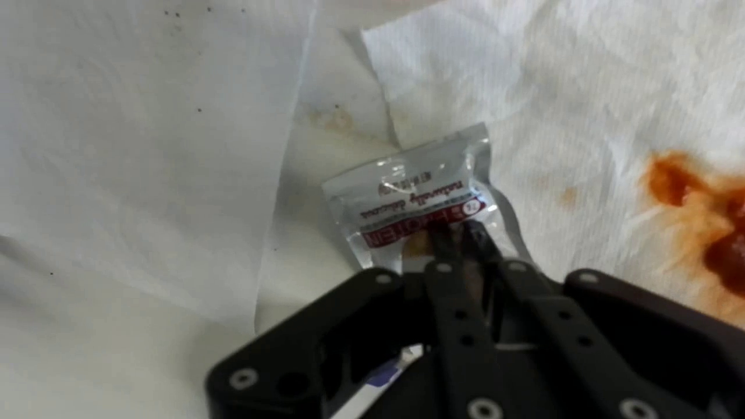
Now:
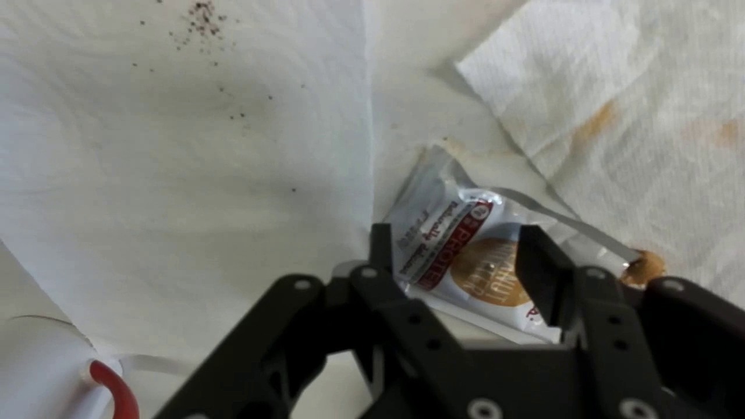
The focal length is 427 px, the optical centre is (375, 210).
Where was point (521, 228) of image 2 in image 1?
moved
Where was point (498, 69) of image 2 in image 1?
[398, 55]
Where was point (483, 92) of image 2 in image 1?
[380, 72]
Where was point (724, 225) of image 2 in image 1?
hidden
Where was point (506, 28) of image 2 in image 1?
[414, 20]
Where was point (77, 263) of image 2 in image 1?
out of view
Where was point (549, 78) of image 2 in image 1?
[439, 84]
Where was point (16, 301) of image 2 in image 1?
out of view
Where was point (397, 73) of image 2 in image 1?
[311, 21]
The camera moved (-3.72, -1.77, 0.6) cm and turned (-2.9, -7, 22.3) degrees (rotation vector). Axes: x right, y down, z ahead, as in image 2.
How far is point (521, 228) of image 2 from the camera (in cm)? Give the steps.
Same point in image 1: it moved, so can't triangulate
Estimated depth ≈ 16.5 cm
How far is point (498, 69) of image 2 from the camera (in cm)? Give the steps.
Same point in image 1: (398, 55)
Lens distortion: small
Without the rotation = (398, 55) rotated by (2.9, 7, -22.3) degrees = (384, 22)
Disparity in x = 384 − 498 = -114 px
Pixels from centre = 384 − 375 = 9 px
Depth = (focal length × move right − pixels from centre × move ahead) ÷ disparity = (427 × (-3.72) − 9 × 0.6) ÷ (-114) = (-1588.44 − 5.4) ÷ (-114) = -1593.84 ÷ (-114) = 14.0 cm
